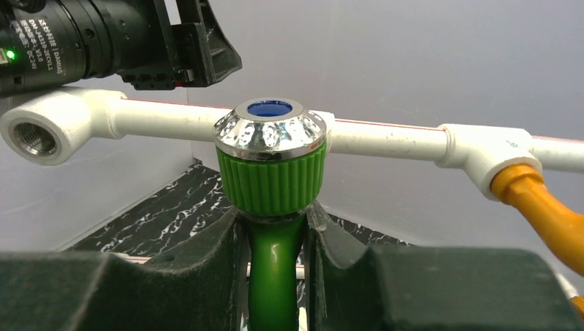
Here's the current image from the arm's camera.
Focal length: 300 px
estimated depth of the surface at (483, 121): 54 cm.
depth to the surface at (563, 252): 15 cm.
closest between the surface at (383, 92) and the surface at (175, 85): The surface at (175, 85).
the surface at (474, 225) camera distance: 63 cm.
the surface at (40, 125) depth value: 17 cm.
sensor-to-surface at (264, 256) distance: 11 cm.
